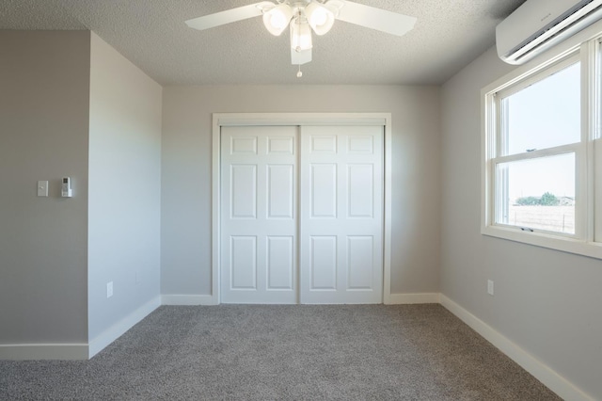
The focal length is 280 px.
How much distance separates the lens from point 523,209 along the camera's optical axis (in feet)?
6.70

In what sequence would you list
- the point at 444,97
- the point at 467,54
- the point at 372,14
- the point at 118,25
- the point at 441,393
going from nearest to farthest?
1. the point at 372,14
2. the point at 441,393
3. the point at 118,25
4. the point at 467,54
5. the point at 444,97

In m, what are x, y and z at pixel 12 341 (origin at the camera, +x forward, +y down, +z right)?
(2.02, 1.02, -2.09)

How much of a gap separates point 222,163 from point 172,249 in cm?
108

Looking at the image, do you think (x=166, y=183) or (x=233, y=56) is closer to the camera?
(x=233, y=56)

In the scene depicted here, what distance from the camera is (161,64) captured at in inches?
100

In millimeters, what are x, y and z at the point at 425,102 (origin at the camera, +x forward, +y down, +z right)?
(3027, -1067, 1352)

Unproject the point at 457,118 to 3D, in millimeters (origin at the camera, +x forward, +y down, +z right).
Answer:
(2713, -800, 1523)

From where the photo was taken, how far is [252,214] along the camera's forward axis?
3076 millimetres

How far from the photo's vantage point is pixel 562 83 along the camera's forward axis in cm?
173

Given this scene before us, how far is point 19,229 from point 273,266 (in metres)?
2.09

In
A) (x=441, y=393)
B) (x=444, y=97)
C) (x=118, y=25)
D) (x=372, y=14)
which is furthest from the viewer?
(x=444, y=97)

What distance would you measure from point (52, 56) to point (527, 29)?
316cm

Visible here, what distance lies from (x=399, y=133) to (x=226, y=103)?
1.90 metres

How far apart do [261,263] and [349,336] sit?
1206 mm

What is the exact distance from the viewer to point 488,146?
7.55 ft

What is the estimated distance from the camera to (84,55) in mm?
2033

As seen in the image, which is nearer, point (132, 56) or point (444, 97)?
point (132, 56)

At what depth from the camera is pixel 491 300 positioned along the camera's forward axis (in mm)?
2248

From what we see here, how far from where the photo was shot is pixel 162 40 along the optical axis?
2.15 m

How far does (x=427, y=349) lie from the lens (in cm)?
211

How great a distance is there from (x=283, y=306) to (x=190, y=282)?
1.04m
